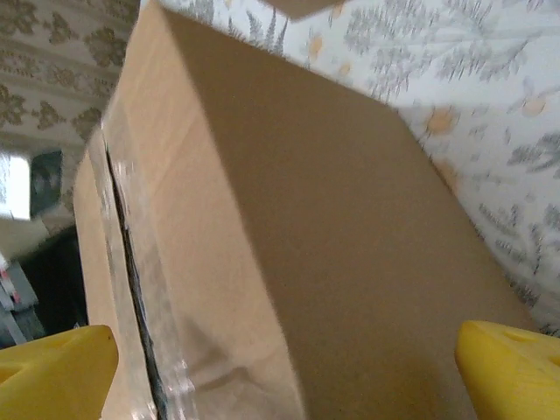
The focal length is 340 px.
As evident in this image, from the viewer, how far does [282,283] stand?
3.20 inches

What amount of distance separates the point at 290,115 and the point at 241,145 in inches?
1.41

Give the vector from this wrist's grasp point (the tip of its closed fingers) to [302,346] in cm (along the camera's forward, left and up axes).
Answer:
(-1.8, -0.3, 0.5)

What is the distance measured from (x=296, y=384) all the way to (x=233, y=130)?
69 mm

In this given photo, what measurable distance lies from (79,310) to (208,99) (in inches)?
7.41

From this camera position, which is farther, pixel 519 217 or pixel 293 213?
pixel 519 217

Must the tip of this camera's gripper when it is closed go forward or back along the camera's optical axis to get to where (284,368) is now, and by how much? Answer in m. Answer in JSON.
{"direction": "back", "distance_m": 0.021}

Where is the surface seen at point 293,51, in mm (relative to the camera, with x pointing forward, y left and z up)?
(308, -10, 144)

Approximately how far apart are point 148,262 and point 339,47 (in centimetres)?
23.3

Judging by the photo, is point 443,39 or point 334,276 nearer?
point 334,276

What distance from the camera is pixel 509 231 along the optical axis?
18.6 cm

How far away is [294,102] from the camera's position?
0.444 ft

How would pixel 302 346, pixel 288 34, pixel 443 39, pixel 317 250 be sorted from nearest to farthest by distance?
pixel 302 346 < pixel 317 250 < pixel 443 39 < pixel 288 34

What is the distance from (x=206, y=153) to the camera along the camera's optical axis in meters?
0.095

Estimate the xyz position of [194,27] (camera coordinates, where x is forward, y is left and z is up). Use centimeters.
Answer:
(11.9, 3.1, 6.4)

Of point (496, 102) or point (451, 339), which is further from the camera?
point (496, 102)

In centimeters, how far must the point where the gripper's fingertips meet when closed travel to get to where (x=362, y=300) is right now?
2.4

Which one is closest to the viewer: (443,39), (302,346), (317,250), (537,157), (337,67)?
(302,346)

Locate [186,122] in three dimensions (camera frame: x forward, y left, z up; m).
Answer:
(0.102, 0.029, 0.026)

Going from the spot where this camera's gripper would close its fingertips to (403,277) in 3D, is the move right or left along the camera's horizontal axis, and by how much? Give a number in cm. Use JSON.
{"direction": "right", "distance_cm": 4.1}

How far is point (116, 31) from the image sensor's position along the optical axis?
0.610m

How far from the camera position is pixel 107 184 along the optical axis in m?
0.148

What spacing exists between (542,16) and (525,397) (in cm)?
20.1

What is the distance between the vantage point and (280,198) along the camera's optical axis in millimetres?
98

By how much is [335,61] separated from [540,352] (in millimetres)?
251

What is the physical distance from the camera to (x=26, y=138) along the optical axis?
0.568 m

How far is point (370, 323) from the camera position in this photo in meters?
0.094
